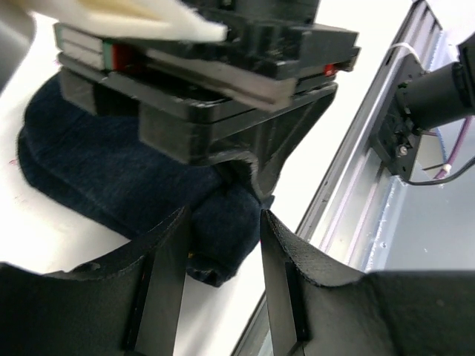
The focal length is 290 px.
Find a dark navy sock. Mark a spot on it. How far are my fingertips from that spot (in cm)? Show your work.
Where the fingertips would meet: pixel (224, 214), depth: about 14.9 cm
Dark navy sock: pixel (87, 161), depth: about 14.9 cm
Ahead = object depth - fingertip depth = 14.9 - 14.9 = 0.0 cm
Right of the fingertips: about -7.1 cm
Down from the fingertips: about -2.7 cm
Distance = sqrt(ahead^2 + right^2 + down^2) = sqrt(0.0^2 + (-7.1)^2 + (-2.7)^2) = 7.6 cm
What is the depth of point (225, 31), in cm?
6.1
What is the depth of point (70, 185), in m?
0.143
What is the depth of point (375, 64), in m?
0.358
